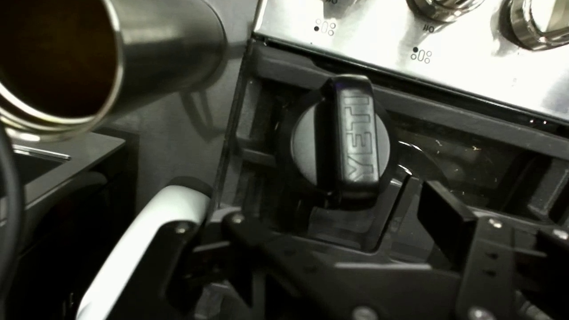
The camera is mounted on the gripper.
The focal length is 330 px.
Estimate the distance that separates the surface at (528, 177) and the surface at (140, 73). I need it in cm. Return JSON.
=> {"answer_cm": 30.1}
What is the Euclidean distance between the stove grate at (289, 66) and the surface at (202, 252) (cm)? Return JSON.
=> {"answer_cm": 13.6}
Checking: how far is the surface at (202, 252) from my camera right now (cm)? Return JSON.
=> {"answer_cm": 10.9}
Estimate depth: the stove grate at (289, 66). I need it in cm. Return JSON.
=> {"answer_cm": 20.6}
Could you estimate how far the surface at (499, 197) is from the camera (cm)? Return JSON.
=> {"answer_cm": 30.5}
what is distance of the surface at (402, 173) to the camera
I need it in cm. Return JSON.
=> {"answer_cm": 24.6}
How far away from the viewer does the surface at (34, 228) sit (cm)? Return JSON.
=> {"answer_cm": 20.3}
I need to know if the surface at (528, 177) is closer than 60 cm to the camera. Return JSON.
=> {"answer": true}
